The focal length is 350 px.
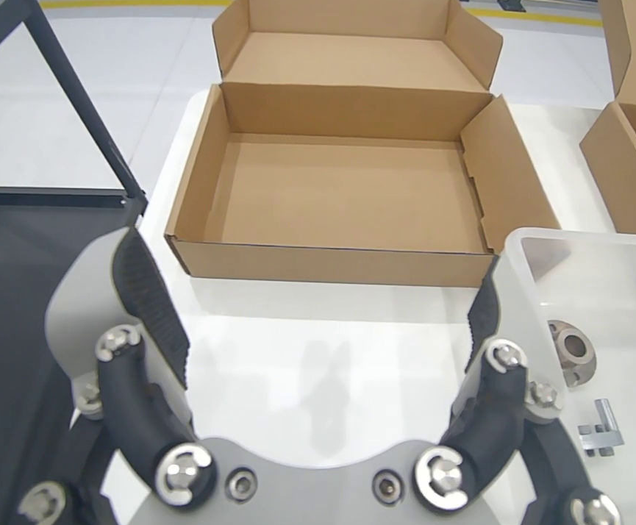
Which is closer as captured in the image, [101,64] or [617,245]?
[617,245]

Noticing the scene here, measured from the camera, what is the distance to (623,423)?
0.282m

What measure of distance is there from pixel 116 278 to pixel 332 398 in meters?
0.222

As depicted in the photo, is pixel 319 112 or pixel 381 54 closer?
pixel 319 112

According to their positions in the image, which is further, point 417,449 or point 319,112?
point 319,112

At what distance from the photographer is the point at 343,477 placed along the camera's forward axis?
0.065 metres

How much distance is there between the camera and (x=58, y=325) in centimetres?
8.2

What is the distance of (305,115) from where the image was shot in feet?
1.291

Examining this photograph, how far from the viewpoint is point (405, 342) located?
30.3 centimetres

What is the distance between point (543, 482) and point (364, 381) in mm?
210

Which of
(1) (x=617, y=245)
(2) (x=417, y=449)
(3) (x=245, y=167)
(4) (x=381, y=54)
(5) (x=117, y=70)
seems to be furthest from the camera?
(5) (x=117, y=70)

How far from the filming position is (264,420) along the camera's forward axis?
0.264 m

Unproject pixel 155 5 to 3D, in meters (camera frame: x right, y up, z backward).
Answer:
(-0.805, 1.274, -1.594)

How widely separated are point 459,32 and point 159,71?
1316mm

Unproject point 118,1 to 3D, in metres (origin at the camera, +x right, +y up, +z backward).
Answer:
(-0.988, 1.287, -1.565)

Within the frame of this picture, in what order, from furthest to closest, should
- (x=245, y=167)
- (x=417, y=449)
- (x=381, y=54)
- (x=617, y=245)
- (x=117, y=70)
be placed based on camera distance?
(x=117, y=70) > (x=381, y=54) > (x=245, y=167) > (x=617, y=245) > (x=417, y=449)

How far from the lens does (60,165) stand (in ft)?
3.569

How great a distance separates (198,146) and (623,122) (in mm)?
447

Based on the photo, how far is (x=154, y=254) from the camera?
328mm

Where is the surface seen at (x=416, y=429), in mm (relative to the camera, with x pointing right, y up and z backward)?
(73, -124, -270)

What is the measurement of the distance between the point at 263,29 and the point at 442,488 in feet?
1.866

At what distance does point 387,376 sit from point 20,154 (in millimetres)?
1421

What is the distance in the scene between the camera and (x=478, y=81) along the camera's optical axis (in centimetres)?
41.5
